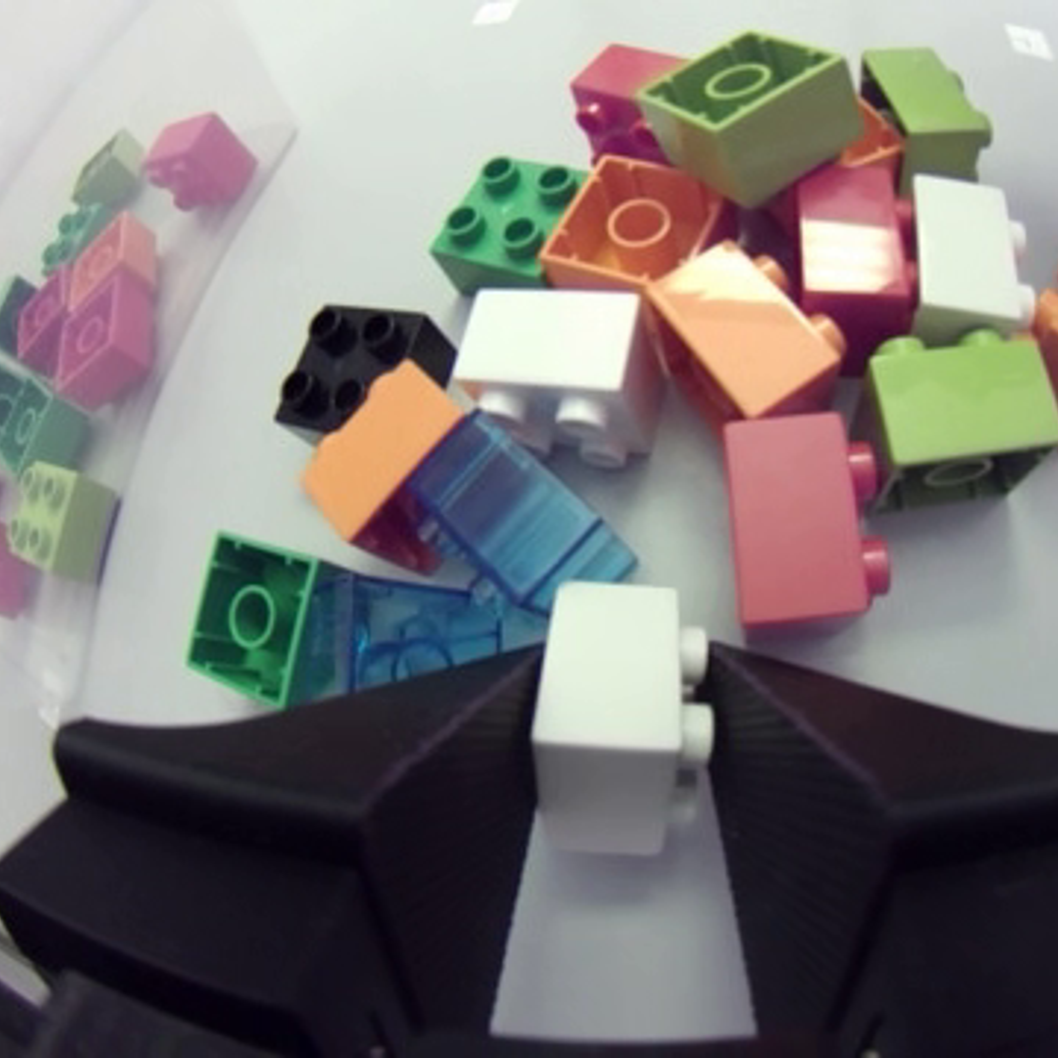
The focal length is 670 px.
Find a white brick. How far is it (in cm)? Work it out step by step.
Position in the image: (606, 721)
Edges: (537, 710), (683, 728)
Apparent span = √((683 - 537)² + (728 - 710)²) = 147 px
True span ≈ 2.0 cm
Depth = focal length · true span / apparent span = 670 · 2.0 / 147 = 9.1 cm
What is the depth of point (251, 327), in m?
0.176
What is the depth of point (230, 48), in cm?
15.8
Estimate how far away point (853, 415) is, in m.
0.122
